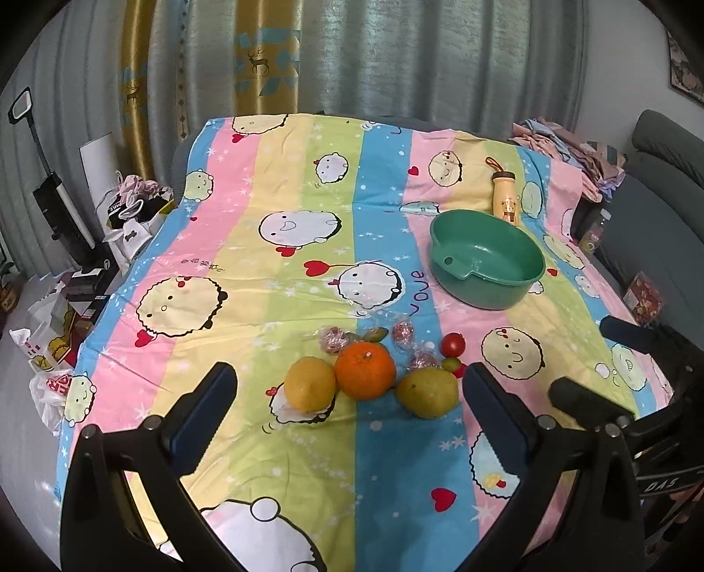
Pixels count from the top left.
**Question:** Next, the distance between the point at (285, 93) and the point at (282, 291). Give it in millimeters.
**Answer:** Best guess: 843 mm.

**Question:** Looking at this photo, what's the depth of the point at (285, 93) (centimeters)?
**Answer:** The point at (285, 93) sits about 79.0 cm away.

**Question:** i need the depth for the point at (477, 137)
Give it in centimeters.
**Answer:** Close to 58.3 cm.

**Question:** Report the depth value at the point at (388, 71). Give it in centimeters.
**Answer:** It's about 76.3 cm away.

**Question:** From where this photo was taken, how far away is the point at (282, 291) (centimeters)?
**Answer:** Roughly 39.1 cm.

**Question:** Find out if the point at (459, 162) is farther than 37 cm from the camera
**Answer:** yes

